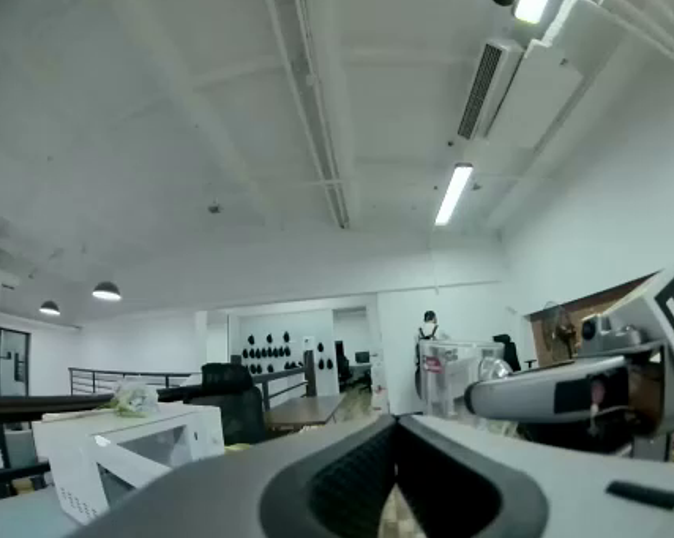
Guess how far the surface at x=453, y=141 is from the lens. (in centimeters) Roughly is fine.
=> It's 250 centimeters away.
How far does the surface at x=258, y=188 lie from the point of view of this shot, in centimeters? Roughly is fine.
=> About 356 centimeters from the camera.
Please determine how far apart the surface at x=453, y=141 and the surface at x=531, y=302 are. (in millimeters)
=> 2780 millimeters
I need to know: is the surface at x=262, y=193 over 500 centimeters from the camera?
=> No.
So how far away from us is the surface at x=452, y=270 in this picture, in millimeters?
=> The camera is 3867 millimeters from the surface at x=452, y=270.
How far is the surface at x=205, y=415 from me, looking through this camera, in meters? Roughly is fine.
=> Close to 0.65 meters.
